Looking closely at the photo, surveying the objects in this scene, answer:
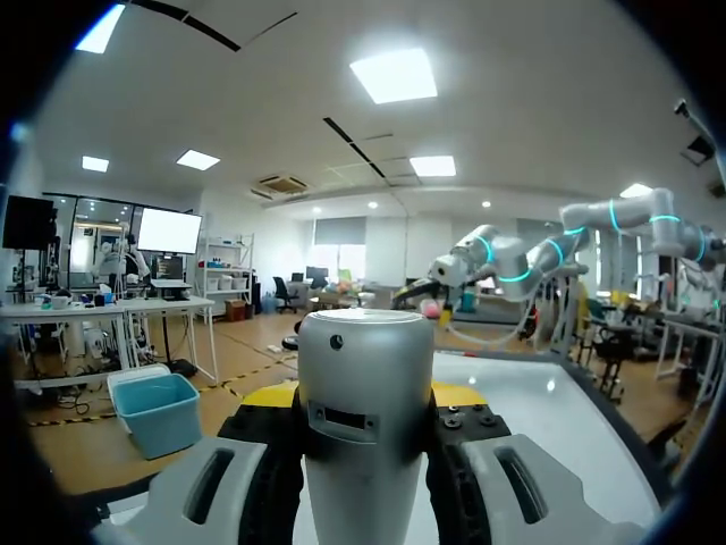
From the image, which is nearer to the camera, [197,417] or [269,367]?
[197,417]

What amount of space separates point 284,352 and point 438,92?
3290mm

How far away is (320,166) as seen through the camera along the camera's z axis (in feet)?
10.936

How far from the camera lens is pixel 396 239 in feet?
17.038

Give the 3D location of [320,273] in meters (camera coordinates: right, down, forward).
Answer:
(-1.084, -0.176, 5.330)

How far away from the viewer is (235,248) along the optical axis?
4528 millimetres

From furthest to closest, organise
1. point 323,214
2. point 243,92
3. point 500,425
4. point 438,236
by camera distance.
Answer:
point 323,214 > point 438,236 > point 243,92 > point 500,425

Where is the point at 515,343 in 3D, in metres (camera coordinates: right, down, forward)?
(2.380, 1.014, 3.285)

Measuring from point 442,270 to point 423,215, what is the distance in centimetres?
475.9

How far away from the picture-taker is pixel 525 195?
129.78 inches

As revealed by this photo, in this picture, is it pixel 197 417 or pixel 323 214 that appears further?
pixel 323 214

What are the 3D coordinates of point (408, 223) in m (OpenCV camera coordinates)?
(0.880, -1.266, 5.117)

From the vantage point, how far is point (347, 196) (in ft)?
14.561

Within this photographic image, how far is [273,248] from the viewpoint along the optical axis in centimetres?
544.3

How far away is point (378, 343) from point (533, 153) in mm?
3394

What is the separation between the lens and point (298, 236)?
19.814ft

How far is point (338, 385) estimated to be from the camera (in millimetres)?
71

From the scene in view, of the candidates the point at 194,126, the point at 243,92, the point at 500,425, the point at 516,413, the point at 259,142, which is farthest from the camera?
the point at 259,142

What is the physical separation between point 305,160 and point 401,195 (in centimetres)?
190.0

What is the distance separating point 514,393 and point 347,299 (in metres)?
1.965

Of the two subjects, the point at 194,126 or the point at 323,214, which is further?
the point at 323,214

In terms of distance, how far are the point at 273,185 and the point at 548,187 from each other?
490.2 cm

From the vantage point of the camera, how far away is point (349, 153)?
9.614 ft
